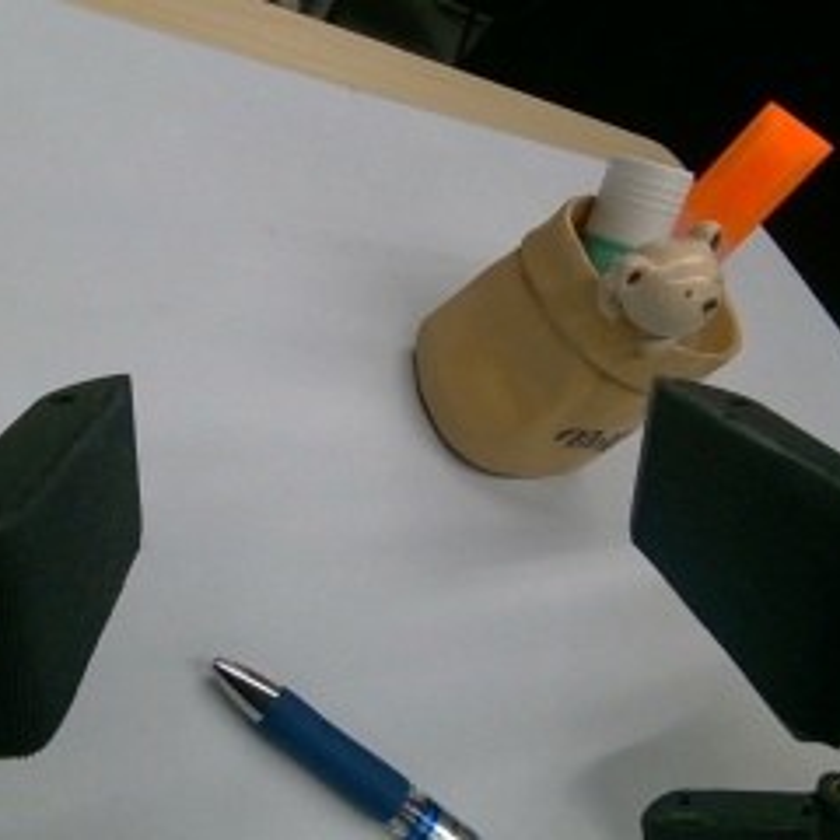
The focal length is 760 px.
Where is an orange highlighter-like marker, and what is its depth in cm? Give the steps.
Location: (754, 162)
Edge pixels: (719, 159), (772, 209)
Size in pixels = √((772 - 719)² + (209 - 159)²) = 73 px
Real size ≈ 2.3 cm
Depth = focal length × real size / size in pixels = 760 × 2.3 / 73 = 23.9 cm
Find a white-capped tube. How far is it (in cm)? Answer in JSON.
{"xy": [638, 197], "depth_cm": 22.9}
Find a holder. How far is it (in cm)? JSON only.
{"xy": [551, 376], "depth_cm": 23.4}
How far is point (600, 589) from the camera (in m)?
0.27
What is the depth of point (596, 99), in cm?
136.0
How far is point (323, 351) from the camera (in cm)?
26.1
